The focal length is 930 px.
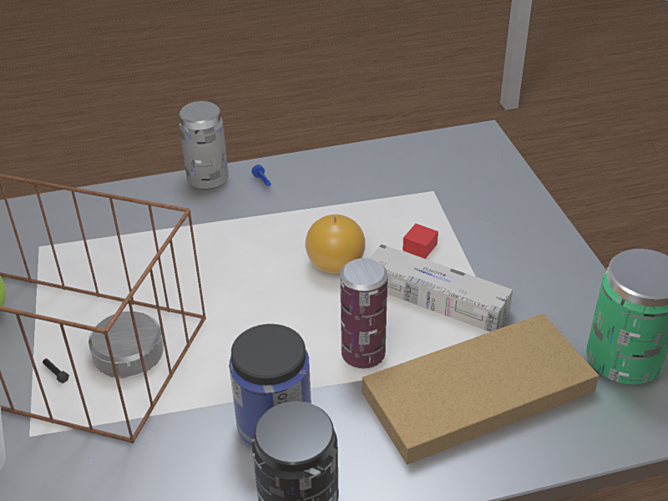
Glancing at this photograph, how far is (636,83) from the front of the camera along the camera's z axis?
2.795 meters

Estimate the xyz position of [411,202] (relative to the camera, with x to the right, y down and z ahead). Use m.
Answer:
(0.112, -0.070, 1.345)

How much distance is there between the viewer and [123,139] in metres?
2.608

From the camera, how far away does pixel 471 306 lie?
1.132m

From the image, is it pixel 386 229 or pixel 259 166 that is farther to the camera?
pixel 259 166

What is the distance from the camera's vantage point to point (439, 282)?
1.157 metres

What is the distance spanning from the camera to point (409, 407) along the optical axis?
1.018 m

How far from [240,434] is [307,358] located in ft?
0.407

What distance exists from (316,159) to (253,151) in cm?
114.4

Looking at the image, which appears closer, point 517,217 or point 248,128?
point 517,217

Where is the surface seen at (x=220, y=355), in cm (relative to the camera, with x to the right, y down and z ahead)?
(-13.6, 12.6, 112.0)

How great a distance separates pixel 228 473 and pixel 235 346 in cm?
14.1

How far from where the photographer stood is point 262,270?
1235 millimetres

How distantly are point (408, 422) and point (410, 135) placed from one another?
1.979 ft

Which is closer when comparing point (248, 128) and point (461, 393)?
point (461, 393)

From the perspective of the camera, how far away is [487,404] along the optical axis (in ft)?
3.345

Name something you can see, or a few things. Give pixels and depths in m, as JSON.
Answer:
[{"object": "box", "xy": [444, 289], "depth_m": 1.148}, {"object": "jar", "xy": [203, 144], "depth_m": 1.319}]

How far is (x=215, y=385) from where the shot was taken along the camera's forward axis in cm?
108.3
